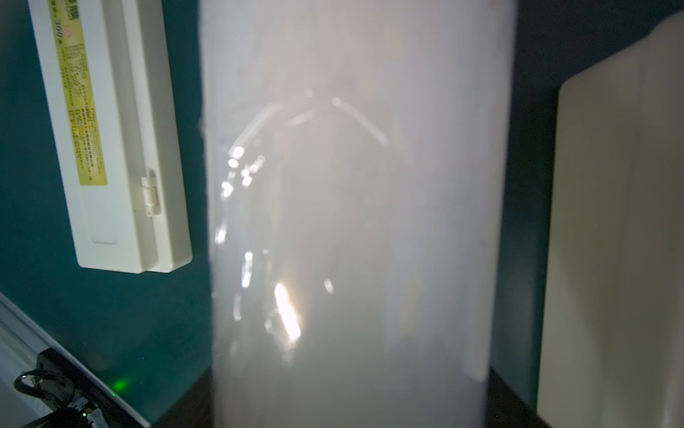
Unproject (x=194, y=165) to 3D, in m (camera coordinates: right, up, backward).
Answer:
(-0.118, 0.028, -0.191)

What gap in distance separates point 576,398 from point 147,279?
1.074ft

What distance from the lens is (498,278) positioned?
0.148 meters

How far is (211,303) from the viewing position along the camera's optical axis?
0.210 meters

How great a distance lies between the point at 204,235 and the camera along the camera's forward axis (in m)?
0.200

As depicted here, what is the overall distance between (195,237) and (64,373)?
0.270 metres

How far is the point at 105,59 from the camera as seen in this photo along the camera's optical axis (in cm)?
16.3

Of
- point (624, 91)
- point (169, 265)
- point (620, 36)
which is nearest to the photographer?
point (624, 91)

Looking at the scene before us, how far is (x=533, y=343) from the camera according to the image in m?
0.150

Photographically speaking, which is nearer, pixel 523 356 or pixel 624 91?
pixel 624 91

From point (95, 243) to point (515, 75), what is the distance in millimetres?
315

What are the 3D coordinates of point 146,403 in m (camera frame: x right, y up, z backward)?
(-0.212, -0.203, -0.259)

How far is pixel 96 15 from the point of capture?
0.160m

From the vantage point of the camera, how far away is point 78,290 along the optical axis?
0.263 meters

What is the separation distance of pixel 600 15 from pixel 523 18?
0.034 meters

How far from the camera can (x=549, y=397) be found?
0.144m

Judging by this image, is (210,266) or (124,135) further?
(210,266)
